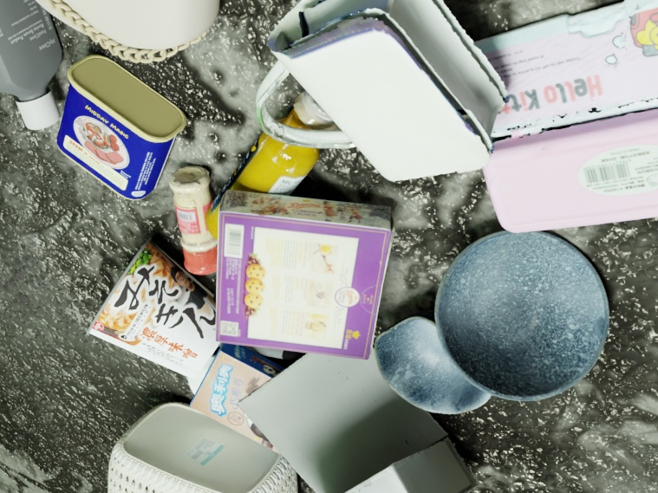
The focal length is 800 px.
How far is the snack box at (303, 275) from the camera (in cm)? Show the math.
Edges: (216, 274), (385, 274)
True span ~ 15.0 cm
Span in the image = 385 - 216 = 169 px
Depth = focal length * true span / span in the image = 800 * 15.0 / 169 = 71.0 cm
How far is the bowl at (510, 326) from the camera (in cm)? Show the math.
Edges: (434, 313), (609, 313)
True span ~ 14.4 cm
Span in the image = 609 - 434 = 175 px
Depth = focal length * true span / span in the image = 800 * 14.4 / 175 = 65.8 cm
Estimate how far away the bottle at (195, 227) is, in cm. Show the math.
Edges: (188, 166), (201, 275)
True span ~ 11.0 cm
Span in the image = sqrt((201 - 188)**2 + (275 - 166)**2) = 110 px
Depth = focal length * true span / span in the image = 800 * 11.0 / 110 = 80.0 cm
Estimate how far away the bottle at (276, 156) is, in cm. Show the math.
Edges: (323, 111), (213, 236)
True span ~ 14.8 cm
Span in the image = sqrt((323 - 213)**2 + (236 - 111)**2) = 167 px
Depth = focal length * true span / span in the image = 800 * 14.8 / 167 = 70.9 cm
